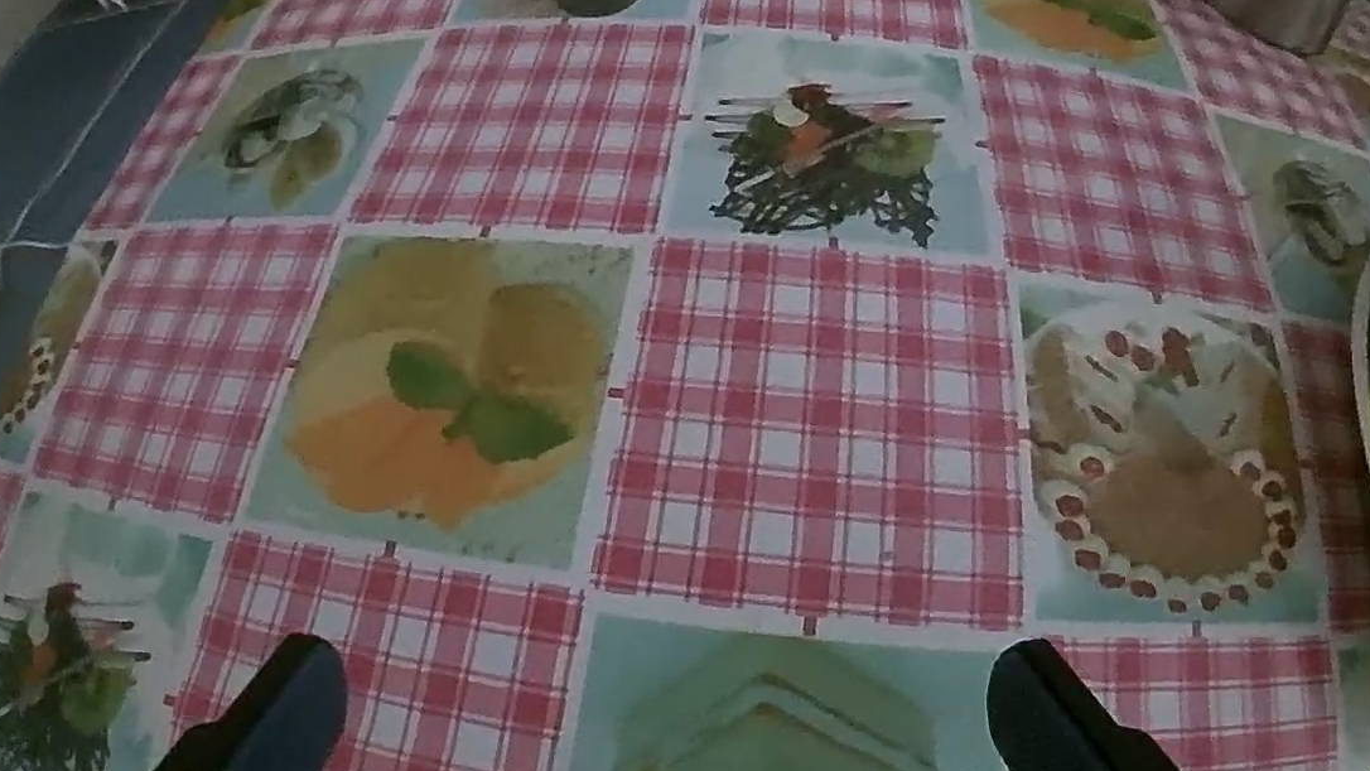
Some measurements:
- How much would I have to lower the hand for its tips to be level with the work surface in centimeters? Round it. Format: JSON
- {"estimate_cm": 8}
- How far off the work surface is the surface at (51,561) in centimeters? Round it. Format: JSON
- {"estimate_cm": 0}
